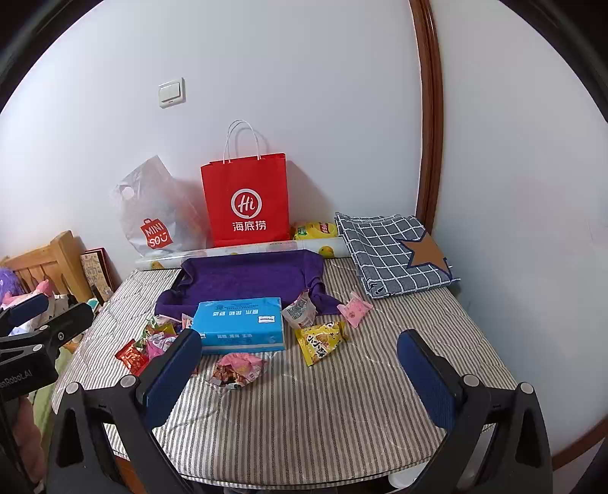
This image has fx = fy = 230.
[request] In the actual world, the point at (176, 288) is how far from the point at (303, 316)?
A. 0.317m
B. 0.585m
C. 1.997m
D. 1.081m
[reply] A.
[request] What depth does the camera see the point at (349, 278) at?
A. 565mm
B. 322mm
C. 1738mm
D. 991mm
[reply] A.
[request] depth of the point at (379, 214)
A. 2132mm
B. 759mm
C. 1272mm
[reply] B.
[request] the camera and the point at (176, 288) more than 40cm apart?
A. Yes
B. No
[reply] A.
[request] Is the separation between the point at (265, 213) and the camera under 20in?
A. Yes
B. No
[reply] B.
